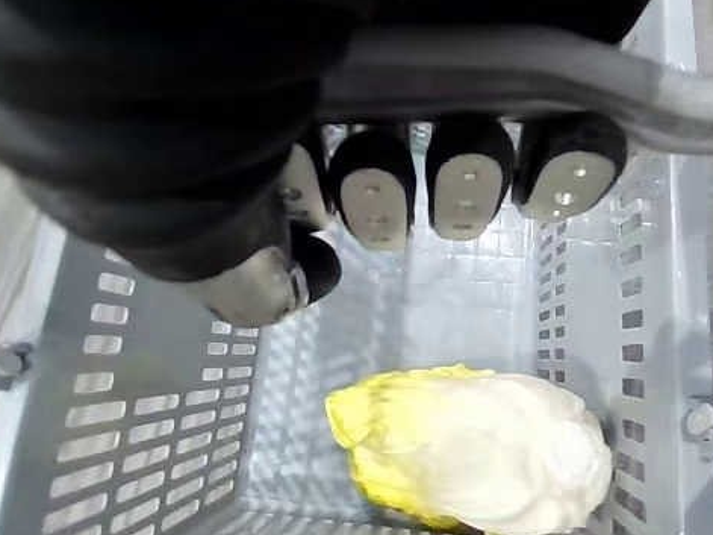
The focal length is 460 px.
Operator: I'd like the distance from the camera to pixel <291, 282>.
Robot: 0.095 meters
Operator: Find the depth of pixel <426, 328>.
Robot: 0.354 meters
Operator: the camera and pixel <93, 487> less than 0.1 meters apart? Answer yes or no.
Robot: No
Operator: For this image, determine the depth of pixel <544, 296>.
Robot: 0.324 meters
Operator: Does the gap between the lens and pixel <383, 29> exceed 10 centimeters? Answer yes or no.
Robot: No
